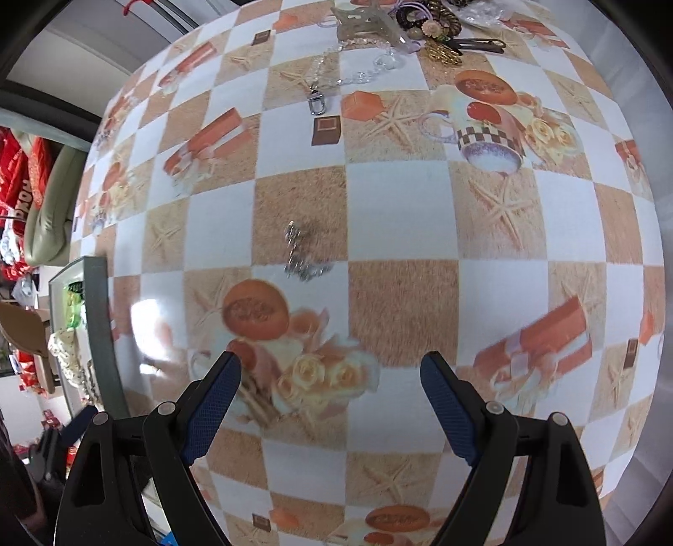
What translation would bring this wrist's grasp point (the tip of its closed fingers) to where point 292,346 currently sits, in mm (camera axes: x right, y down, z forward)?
(-26, 3, 37)

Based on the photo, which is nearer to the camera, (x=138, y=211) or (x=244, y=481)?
(x=244, y=481)

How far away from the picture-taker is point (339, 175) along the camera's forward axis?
6.26 inches

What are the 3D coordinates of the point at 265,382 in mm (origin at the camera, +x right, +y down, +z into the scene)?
(-46, 68, 171)

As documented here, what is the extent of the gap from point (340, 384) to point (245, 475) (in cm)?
13.5

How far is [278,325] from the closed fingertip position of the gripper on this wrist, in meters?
0.054

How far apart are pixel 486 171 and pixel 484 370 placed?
0.128 meters

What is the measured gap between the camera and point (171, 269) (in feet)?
0.638

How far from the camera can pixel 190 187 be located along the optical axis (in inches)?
7.53

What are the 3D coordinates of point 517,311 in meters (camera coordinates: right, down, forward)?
(0.118, 0.016, 0.131)

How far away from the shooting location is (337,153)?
6.27 inches

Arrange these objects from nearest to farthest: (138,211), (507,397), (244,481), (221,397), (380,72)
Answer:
(221,397) → (507,397) → (380,72) → (244,481) → (138,211)

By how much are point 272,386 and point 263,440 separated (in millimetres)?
52

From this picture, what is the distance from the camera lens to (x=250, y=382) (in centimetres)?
17.4

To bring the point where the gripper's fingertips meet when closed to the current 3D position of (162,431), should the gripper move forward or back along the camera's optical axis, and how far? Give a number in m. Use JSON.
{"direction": "back", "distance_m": 0.072}

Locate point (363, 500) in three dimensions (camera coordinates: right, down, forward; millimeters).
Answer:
(27, 169, 152)

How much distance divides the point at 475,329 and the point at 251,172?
18.9 cm

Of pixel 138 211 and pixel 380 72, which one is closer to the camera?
pixel 380 72

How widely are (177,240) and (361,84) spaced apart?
19.9 centimetres

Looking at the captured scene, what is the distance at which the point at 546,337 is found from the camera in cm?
12.4

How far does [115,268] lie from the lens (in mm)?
222

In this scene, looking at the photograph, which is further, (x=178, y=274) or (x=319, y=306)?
(x=178, y=274)

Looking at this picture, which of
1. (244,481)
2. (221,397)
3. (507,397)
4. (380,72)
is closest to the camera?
(221,397)

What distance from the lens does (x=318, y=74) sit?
163 millimetres

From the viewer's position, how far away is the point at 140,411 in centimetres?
21.3

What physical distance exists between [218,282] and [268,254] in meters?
0.047

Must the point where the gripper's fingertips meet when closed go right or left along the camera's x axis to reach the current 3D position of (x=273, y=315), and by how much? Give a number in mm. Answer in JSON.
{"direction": "left", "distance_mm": 38}
